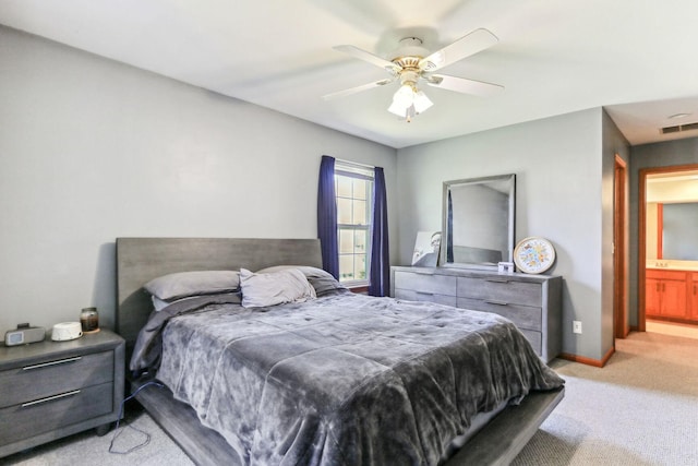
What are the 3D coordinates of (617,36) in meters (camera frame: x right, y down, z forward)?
(1.74, -1.27, 2.25)

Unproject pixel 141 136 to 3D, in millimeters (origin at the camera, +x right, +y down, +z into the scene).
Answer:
(-1670, -772, 2791)

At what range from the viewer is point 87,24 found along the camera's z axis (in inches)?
86.8

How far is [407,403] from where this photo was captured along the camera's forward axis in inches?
54.7

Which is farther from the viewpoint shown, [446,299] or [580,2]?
[446,299]

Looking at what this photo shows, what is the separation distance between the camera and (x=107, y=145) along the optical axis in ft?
8.63

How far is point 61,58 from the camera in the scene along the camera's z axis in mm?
2443

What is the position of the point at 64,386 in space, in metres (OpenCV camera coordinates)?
(-1.69, 0.92, 2.07)

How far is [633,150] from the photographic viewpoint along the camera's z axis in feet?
15.9

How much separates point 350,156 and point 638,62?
2.91 m

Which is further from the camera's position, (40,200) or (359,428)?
(40,200)

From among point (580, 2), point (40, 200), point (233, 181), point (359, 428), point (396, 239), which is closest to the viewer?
point (359, 428)

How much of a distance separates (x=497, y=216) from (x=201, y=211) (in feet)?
10.8

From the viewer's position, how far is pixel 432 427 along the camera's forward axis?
1457 millimetres

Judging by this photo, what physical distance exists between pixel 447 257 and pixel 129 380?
3645 mm

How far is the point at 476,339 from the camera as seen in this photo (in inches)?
76.4

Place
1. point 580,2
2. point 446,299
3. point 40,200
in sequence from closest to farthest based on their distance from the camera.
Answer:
point 580,2, point 40,200, point 446,299

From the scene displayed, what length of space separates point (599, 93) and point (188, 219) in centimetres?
386

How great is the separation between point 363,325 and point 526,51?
2203 millimetres

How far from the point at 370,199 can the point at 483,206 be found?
151 centimetres

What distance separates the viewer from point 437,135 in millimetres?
4586

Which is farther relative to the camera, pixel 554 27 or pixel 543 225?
pixel 543 225

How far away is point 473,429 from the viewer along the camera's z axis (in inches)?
70.6
